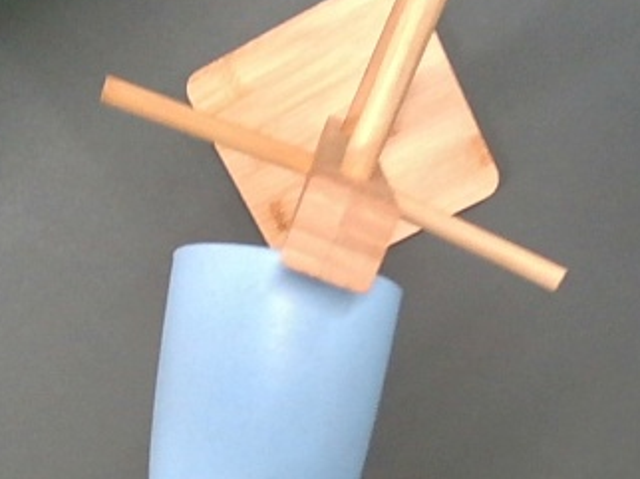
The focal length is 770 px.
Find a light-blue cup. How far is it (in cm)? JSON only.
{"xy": [275, 354], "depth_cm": 22.2}
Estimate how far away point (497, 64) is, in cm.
50.4
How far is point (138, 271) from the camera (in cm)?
55.6
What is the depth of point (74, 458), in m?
0.60
